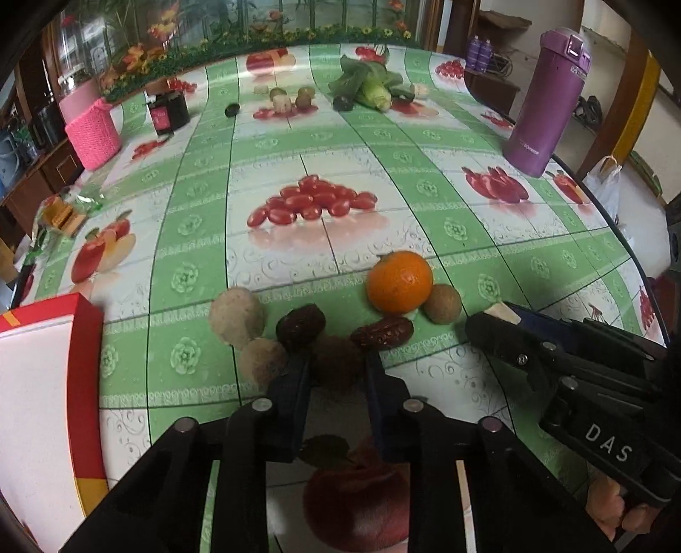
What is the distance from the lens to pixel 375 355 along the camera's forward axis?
0.113m

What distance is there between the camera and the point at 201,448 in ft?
0.202

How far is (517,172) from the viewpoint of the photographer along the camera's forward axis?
0.810 feet

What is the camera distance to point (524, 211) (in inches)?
8.05

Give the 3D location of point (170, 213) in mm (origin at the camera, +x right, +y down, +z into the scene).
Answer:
(-139, -62, 180)

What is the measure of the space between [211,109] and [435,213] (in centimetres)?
37.9

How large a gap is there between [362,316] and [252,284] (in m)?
0.066

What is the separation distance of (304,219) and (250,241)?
41 millimetres

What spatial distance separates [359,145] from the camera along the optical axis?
23.6 centimetres

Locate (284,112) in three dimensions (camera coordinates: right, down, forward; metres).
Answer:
(-0.069, -0.230, 0.283)

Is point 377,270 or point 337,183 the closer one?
point 377,270

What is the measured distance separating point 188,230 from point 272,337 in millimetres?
109

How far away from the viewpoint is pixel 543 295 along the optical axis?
0.505 ft

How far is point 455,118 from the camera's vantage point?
0.316m

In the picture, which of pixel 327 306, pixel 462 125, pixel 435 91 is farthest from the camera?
pixel 435 91

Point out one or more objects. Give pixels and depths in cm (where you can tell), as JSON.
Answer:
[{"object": "dark jar", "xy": [168, 109], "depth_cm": 24.3}, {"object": "orange", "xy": [399, 282], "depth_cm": 12.1}, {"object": "dark brownish round fruit", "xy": [334, 357], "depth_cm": 11.2}, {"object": "green fruit-print tablecloth", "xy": [204, 221], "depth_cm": 17.4}, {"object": "pink knit-covered container", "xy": [94, 128]}, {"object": "purple thermos", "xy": [546, 102]}]

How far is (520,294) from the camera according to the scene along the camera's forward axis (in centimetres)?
15.4

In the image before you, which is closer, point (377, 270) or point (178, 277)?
point (377, 270)
